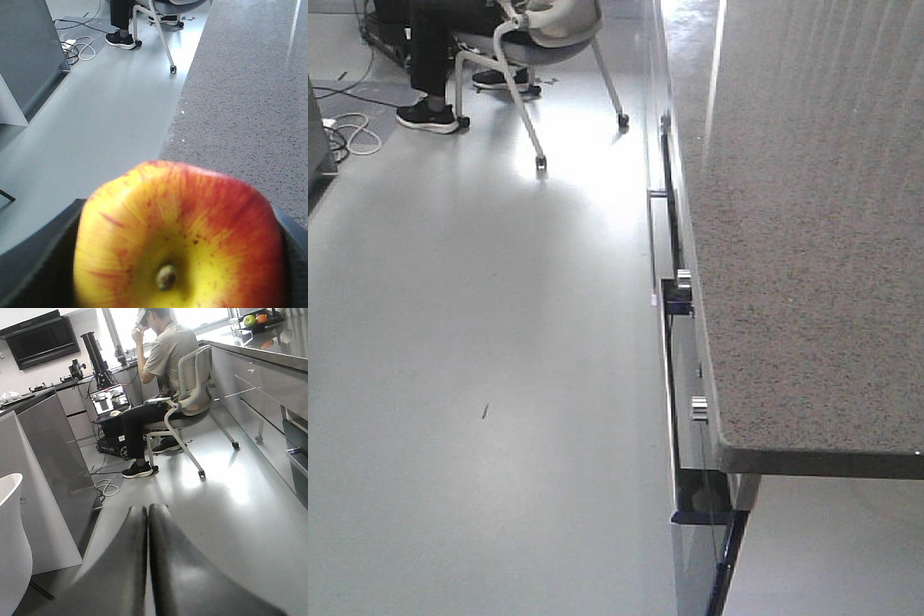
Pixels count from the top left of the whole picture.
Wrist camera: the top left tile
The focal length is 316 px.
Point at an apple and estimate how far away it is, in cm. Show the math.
Position in the image: (179, 237)
Edge pixels: (77, 234), (280, 234)
Apparent span = 280 - 77 = 203 px
Physical span ~ 5.9 cm
Distance from the camera = focal length * physical span / apparent span = 316 * 5.9 / 203 = 9.2 cm
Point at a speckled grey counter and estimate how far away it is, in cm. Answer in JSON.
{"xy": [292, 95], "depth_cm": 70.2}
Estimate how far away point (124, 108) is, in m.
2.054
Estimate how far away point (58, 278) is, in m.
0.084
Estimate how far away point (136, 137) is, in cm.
186.1
